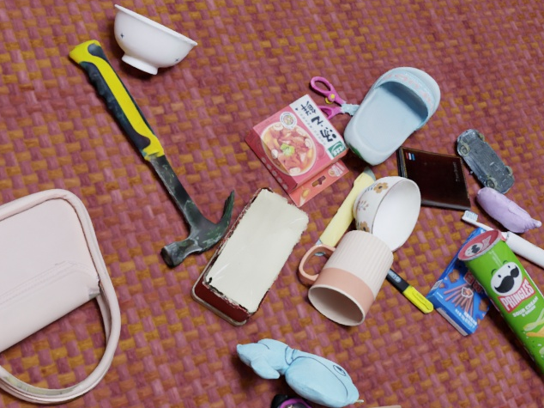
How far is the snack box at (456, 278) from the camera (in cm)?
119.8
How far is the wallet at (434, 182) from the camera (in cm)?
124.4
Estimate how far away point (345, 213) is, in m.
1.140
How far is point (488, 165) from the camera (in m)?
1.268
